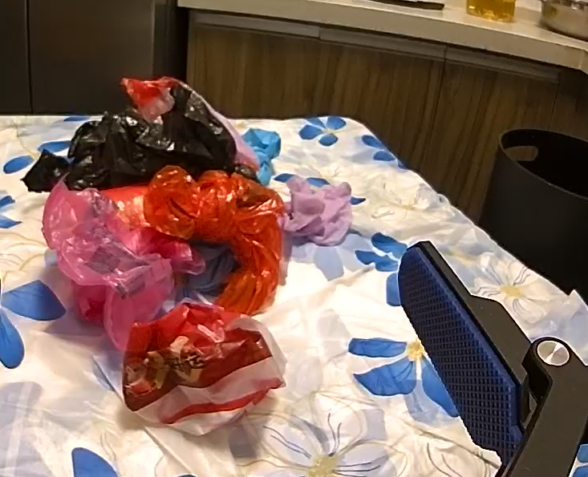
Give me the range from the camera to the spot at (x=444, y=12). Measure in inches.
45.2 in
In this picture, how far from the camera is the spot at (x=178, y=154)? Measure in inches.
14.2 in
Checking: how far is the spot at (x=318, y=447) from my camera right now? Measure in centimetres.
29.1 cm
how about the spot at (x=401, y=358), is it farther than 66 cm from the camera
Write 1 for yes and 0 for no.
0
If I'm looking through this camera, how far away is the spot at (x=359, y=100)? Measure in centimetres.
109.4 cm
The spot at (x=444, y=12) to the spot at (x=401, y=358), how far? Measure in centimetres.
108.1 cm
